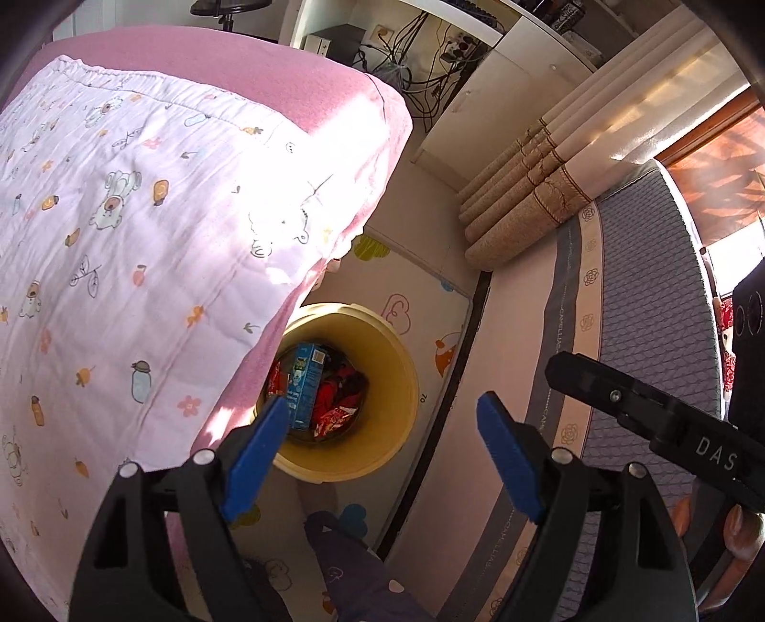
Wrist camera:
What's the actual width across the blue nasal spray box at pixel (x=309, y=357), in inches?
2.4 inches
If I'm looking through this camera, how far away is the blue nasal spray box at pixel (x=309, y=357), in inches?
23.1 inches
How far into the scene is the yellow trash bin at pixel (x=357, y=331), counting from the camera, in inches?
21.6 inches
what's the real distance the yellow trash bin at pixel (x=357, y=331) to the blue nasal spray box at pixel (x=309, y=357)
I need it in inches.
4.8 inches
